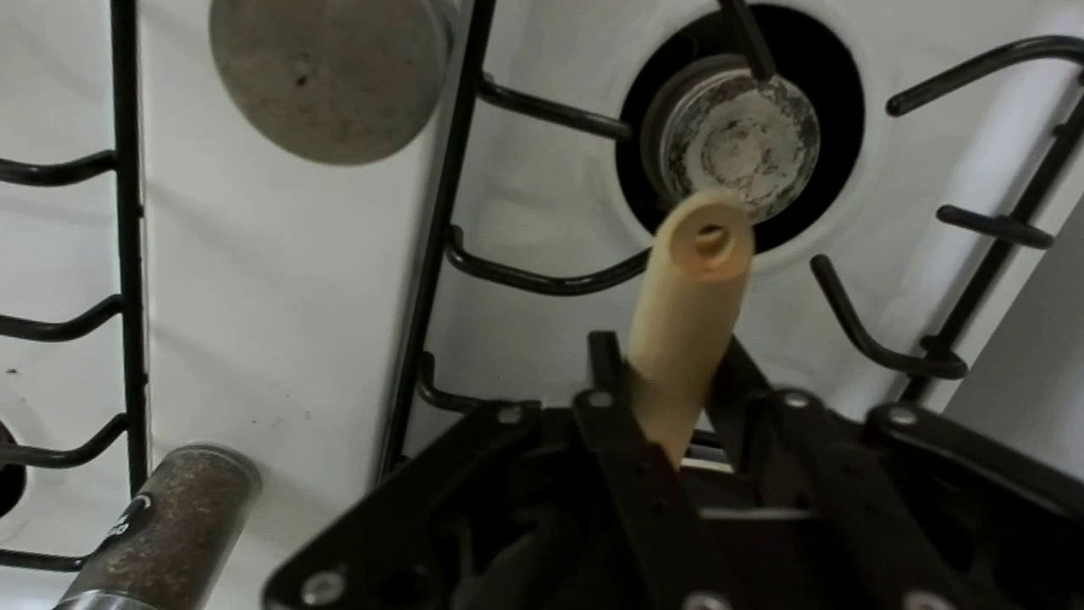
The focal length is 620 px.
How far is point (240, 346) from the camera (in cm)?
25.0
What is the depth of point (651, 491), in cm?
9.2
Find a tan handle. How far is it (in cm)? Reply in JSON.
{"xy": [701, 251], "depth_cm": 13.5}
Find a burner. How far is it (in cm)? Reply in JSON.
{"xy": [765, 141], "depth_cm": 23.6}
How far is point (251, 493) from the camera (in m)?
0.27
